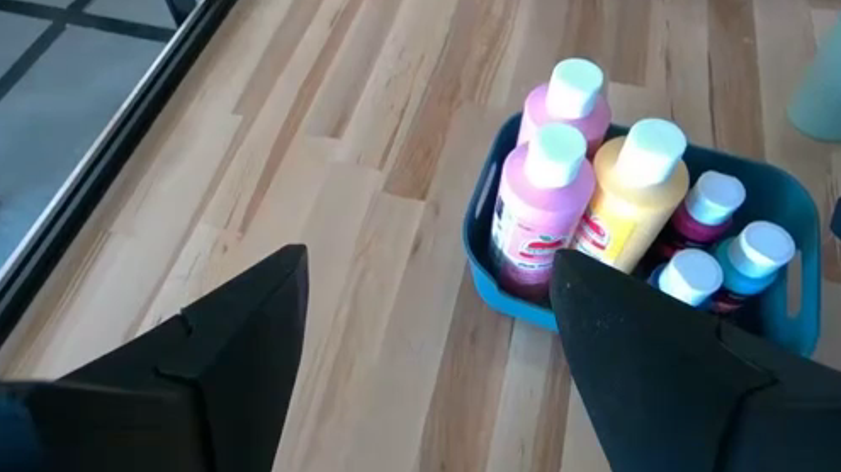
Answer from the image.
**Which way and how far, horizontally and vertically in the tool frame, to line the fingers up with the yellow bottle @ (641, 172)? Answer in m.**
0.117 m right / 0.031 m down

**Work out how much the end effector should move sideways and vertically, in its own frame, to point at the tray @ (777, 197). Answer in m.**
0.250 m right / 0.075 m down

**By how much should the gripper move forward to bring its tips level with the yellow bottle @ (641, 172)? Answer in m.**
0.161 m

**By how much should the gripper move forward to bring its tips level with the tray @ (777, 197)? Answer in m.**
0.240 m

